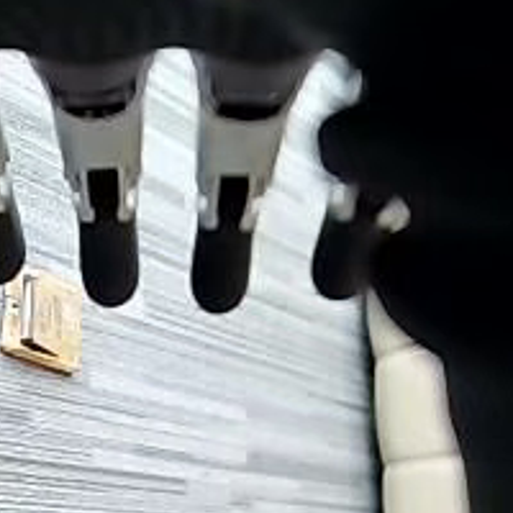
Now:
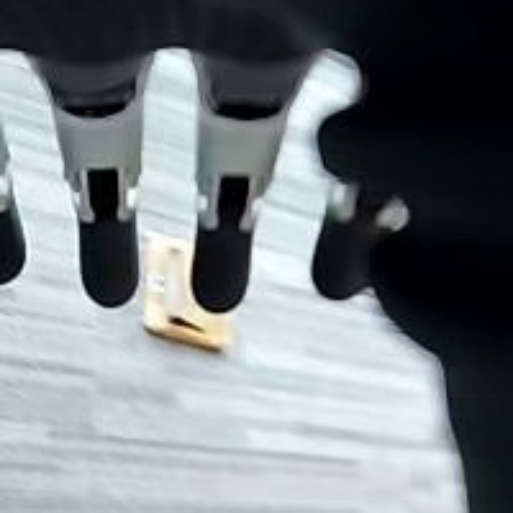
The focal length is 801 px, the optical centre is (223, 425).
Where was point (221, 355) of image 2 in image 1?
[70, 378]
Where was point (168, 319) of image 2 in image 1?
[21, 341]
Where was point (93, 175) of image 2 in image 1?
on the gripper
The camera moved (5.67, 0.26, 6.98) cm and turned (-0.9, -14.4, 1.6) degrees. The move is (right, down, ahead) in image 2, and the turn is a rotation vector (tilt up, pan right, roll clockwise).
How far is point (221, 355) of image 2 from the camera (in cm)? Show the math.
Same point in image 1: (70, 378)
Lens distortion: small
Without the rotation = (70, 378) rotated by (0.9, 14.4, -1.6) degrees = (272, 368)
Disparity in x = 272 - 221 = 51 px
Pixels from centre = 272 - 223 = 49 px
Depth = (focal length × move right - pixels from centre × move ahead) / disparity = (801 × 5.67 - 49 × 6.98) / 51 = (4541.67 - 342.02) / 51 = 4199.65 / 51 = 82.3 cm
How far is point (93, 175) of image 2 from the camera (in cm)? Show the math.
Same point in image 1: it moves with the camera, so can't triangulate
Depth by eye ≈ 15.8 cm
